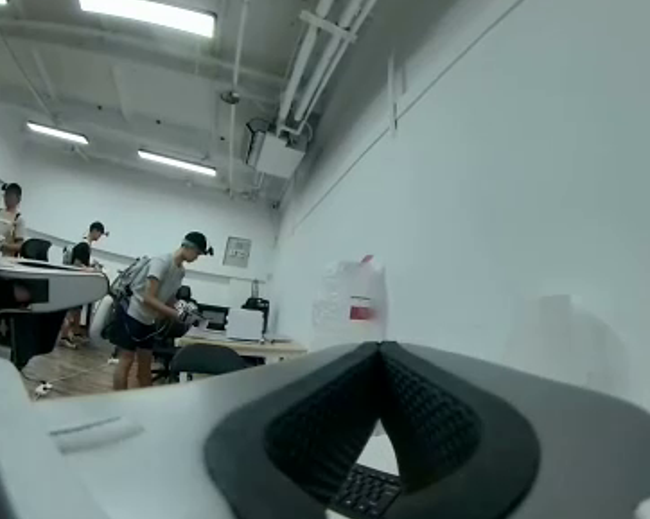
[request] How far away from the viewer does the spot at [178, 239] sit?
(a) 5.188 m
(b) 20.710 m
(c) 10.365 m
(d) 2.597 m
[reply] a
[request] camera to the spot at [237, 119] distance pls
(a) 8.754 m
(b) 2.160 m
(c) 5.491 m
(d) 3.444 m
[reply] d
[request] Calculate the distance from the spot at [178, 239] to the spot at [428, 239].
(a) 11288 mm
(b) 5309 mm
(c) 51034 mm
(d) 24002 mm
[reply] b
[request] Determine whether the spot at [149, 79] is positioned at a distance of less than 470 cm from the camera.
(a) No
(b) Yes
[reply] b
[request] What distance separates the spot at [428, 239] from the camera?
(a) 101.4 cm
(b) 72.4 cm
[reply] a
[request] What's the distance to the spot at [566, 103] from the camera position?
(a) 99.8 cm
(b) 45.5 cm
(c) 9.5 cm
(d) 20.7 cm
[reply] b
